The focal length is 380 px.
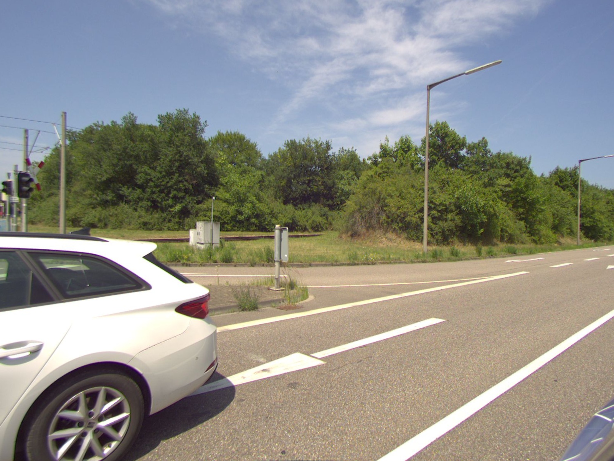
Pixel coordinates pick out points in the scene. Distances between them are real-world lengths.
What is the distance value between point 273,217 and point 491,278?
35114mm

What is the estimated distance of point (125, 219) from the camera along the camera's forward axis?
127 feet

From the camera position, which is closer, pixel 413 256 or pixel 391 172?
pixel 413 256

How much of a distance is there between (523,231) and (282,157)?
111ft

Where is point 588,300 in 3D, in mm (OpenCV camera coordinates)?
(6056, 1459, 8316)

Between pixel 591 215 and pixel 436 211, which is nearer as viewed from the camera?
pixel 436 211

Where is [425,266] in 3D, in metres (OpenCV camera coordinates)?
(4.89, 1.42, 15.87)

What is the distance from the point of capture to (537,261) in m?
18.5

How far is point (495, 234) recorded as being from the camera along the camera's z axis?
29.3m

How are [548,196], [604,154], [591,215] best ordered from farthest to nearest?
[591,215], [604,154], [548,196]

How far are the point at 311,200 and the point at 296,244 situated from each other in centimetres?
3090

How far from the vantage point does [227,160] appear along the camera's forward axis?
55.3 meters

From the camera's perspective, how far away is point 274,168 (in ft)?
211

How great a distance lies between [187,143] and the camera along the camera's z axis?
42.4 meters

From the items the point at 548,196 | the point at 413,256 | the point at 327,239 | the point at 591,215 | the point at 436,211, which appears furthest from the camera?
the point at 591,215

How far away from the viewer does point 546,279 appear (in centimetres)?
1179

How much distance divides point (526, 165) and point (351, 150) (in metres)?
28.6

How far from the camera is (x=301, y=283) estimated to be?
34.4 ft

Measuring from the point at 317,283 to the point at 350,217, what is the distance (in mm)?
19724

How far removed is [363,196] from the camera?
93.3 feet

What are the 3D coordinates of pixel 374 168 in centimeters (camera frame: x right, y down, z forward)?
(549, -481, 3106)

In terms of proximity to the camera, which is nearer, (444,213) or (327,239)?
(444,213)

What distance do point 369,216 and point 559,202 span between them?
25.6 metres
